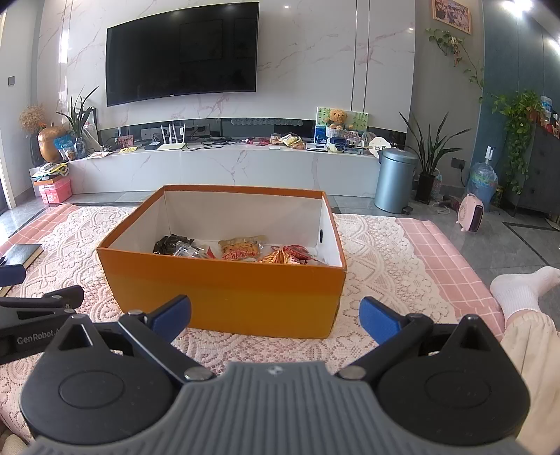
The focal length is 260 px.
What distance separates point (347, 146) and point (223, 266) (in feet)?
5.538

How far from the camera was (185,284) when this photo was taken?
0.889ft

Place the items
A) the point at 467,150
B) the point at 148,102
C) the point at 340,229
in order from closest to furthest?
the point at 340,229, the point at 148,102, the point at 467,150

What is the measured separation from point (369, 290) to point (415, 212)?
4.949ft

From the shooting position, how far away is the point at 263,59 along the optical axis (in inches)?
59.47

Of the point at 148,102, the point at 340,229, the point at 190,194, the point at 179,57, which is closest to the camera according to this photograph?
the point at 190,194

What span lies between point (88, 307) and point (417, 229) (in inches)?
27.59

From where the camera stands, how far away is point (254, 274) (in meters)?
0.258

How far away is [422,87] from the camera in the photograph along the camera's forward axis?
5.139 feet

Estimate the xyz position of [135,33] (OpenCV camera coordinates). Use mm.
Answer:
(-1030, -1472, 1258)

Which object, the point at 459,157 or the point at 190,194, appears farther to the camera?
the point at 459,157

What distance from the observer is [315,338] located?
0.310m

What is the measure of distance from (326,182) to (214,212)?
54.96 inches

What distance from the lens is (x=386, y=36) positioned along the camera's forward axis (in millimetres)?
1373

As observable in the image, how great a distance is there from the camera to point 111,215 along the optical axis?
0.575m

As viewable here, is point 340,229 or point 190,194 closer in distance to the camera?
point 190,194

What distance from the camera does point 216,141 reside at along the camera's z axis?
5.826ft

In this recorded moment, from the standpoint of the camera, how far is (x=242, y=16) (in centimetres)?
126.5

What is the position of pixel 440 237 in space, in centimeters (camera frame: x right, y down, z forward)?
(39.6, 0.5, 55.1)

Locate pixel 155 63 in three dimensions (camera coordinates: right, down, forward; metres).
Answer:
(-0.864, -1.221, 1.416)

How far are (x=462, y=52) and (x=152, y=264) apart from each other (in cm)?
250.7

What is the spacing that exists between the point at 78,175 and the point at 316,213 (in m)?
2.140
